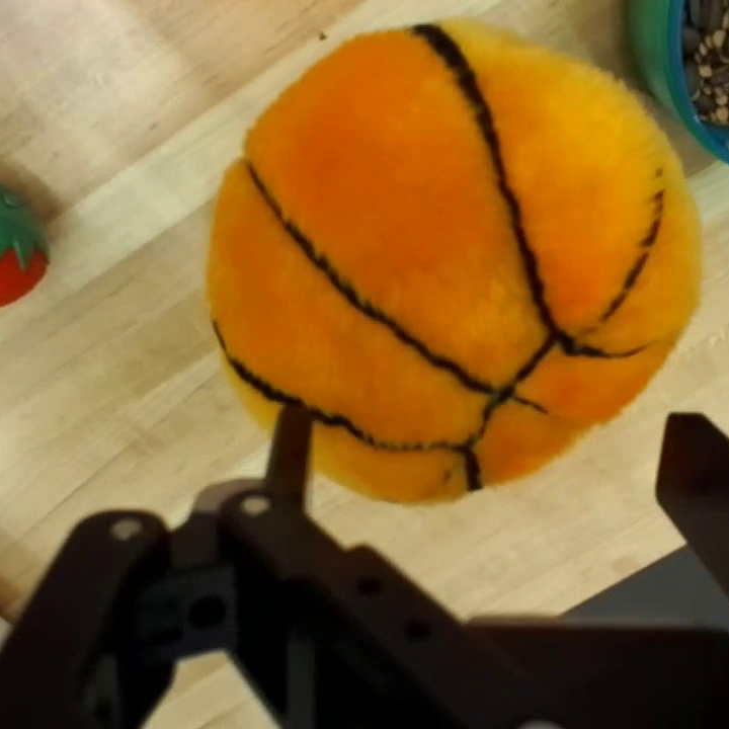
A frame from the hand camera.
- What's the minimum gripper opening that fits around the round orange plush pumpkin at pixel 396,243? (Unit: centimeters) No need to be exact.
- roughly 12 centimeters
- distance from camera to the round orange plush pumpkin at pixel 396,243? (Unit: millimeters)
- roughly 160 millimeters
